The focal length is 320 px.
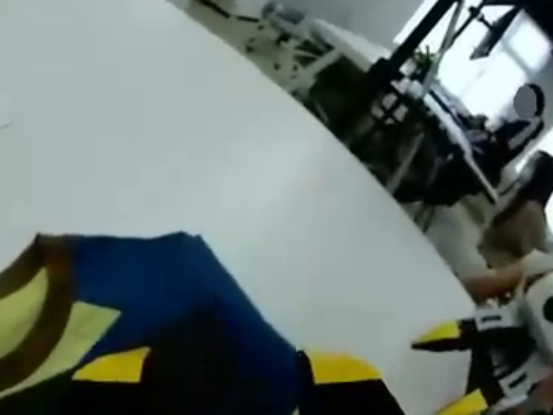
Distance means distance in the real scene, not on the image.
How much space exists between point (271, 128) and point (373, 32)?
4.015 m

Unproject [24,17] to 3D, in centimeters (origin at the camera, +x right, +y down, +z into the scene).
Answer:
(-36.5, -30.2, 30.4)

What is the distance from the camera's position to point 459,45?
3214 millimetres

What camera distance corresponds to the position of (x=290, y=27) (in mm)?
2760

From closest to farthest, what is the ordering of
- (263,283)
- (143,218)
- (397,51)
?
(143,218) → (263,283) → (397,51)

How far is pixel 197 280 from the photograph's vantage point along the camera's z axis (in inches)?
8.91

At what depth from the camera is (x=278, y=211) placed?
0.332 metres

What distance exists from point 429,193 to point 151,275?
2.075 metres

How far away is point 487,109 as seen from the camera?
3407 millimetres

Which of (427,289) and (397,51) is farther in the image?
(397,51)

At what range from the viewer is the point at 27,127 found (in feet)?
0.705

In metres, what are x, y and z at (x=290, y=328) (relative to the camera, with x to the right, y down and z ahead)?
(0.014, 0.099, 0.249)

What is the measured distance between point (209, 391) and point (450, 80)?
442.3cm

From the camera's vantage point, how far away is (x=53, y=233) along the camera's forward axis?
0.180m

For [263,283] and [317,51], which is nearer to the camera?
[263,283]

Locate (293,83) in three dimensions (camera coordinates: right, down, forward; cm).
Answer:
(14.1, -86.1, 210.9)

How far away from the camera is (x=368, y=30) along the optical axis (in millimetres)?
3573

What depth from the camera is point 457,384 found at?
1.087 feet

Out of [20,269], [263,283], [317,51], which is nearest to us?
[20,269]

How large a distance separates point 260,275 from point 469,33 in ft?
14.553

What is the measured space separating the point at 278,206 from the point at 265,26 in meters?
3.142

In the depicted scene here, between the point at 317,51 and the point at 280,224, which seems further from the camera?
the point at 317,51

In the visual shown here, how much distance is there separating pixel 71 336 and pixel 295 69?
2.478 metres
